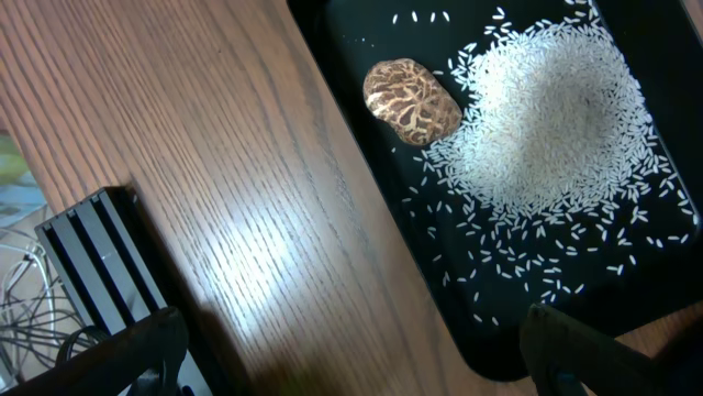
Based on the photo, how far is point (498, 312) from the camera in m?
0.24

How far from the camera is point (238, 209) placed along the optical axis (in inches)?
9.94

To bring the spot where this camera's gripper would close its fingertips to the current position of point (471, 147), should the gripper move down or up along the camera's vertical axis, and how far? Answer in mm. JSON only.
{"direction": "up", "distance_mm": 67}

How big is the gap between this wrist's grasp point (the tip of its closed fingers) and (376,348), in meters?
0.17

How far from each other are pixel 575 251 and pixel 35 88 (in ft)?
1.30

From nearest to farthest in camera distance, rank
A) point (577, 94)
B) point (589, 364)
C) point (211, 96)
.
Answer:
point (589, 364) → point (577, 94) → point (211, 96)

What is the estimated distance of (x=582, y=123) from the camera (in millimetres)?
228

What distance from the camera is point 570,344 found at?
0.07 meters

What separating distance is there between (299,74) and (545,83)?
162 mm

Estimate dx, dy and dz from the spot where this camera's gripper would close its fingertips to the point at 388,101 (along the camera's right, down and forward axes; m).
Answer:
(0.022, -0.092, 0.120)

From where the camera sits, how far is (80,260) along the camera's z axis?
0.24 m

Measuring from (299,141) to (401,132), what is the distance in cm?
7.2

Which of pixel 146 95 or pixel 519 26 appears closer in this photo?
pixel 519 26

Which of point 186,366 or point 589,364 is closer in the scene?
point 589,364

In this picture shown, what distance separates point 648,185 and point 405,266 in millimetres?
165

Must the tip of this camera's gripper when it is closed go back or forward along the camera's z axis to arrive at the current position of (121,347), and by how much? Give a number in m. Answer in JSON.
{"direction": "back", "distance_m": 0.025}

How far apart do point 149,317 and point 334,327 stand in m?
0.18

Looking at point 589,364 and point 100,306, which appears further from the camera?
point 100,306

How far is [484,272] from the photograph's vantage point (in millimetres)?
238

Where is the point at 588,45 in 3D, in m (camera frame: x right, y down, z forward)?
(0.149, -0.097, 0.225)

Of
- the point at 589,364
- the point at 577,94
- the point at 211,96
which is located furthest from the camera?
the point at 211,96

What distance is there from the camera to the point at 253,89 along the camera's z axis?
24.7 centimetres

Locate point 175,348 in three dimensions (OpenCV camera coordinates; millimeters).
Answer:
(-46, 38, 90)

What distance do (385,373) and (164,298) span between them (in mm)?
161

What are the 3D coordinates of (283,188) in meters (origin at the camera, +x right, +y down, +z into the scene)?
(-0.049, -0.007, 0.249)

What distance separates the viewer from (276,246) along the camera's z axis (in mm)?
252

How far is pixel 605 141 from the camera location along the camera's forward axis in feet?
0.75
